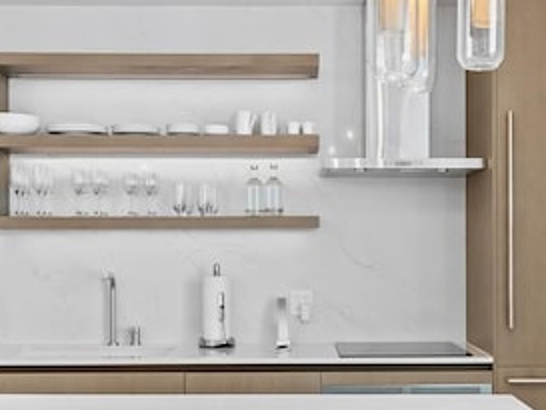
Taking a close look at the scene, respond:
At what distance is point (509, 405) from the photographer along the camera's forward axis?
2536 mm

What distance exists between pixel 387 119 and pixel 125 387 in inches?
60.4

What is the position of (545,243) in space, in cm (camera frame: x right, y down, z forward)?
(108, 15, 384)

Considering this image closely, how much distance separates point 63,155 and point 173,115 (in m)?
0.54

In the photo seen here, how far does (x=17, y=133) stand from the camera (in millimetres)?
4287

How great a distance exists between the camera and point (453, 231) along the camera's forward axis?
447 centimetres

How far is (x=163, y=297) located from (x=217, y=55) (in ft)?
3.69

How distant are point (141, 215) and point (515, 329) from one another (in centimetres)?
174

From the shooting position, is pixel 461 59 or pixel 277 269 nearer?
pixel 461 59

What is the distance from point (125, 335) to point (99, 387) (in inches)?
25.8

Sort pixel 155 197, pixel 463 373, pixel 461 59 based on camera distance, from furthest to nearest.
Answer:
pixel 155 197
pixel 463 373
pixel 461 59

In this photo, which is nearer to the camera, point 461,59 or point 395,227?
point 461,59

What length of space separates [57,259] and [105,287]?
10.1 inches

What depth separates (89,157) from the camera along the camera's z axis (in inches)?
178

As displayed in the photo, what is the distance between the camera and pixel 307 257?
4.50 meters

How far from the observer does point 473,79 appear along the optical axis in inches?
167

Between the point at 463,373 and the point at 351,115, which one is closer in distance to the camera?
the point at 463,373

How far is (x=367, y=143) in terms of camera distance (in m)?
4.17

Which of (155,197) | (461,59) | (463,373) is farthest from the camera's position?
(155,197)

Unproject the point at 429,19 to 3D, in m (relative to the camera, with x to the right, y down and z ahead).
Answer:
(0.31, -0.36, 1.91)

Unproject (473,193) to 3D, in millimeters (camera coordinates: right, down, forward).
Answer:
(887, -52, 4296)

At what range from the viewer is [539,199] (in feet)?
12.6

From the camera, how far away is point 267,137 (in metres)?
4.23
